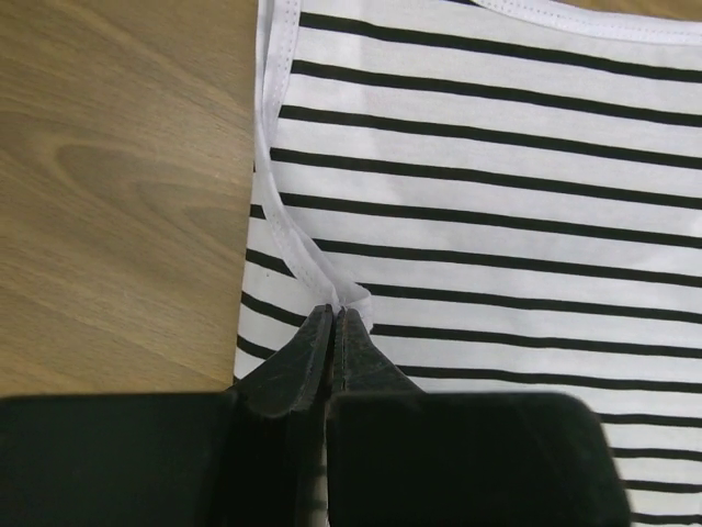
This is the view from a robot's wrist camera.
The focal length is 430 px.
- viewer distance to the surface at 119,370: 196 mm
- viewer distance to the surface at 361,290: 192 mm
- viewer distance to the surface at 331,96: 178 mm
- viewer distance to the surface at 123,167: 182 mm
